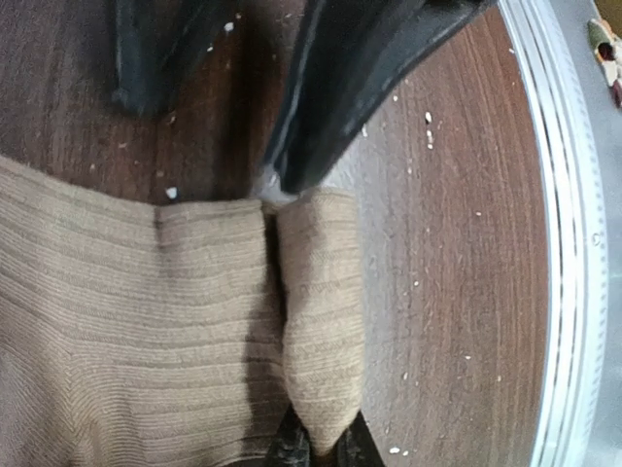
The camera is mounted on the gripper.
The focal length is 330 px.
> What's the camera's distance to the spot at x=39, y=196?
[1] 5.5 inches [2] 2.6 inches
[2] 2.6 inches
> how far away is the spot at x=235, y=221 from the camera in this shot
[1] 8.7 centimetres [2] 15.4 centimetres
[1] 8.7 centimetres
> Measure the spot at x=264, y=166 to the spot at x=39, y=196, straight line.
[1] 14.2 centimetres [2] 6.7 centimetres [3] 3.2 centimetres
[2] 6.7 centimetres
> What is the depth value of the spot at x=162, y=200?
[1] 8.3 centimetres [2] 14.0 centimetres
[1] 8.3 centimetres
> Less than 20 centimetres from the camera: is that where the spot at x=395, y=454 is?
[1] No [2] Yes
[2] Yes
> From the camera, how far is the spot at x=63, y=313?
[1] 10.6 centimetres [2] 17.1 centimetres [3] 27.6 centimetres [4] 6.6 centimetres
[4] 6.6 centimetres
